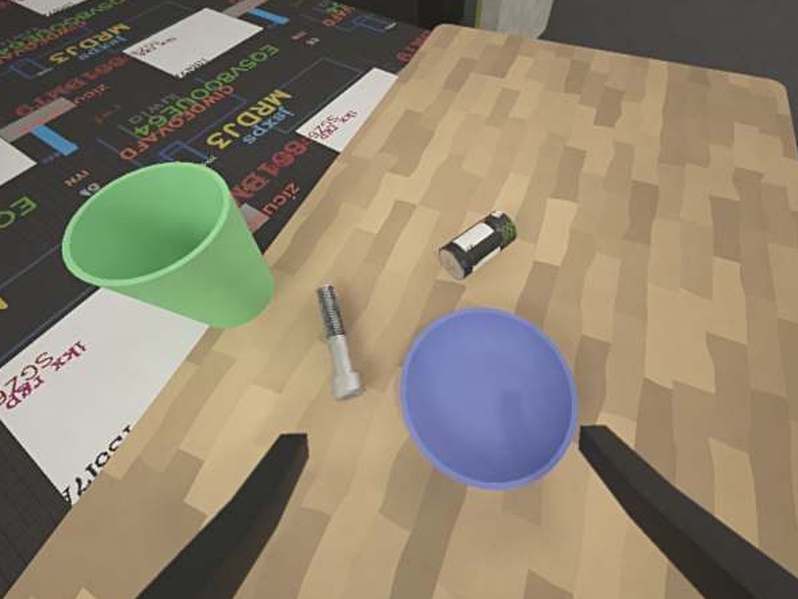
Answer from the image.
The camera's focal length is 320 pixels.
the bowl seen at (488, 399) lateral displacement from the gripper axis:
32 mm to the right
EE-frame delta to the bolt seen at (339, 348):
54 mm to the left, then 4 mm up, then 79 mm forward
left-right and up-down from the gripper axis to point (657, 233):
173 mm to the right, then 70 mm up
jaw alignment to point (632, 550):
93 mm to the right, then 78 mm down
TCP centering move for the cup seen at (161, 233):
162 mm to the left, then 71 mm up
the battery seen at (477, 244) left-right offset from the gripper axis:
31 mm to the right
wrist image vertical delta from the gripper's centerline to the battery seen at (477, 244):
64 mm up
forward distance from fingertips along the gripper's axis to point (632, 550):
25 mm
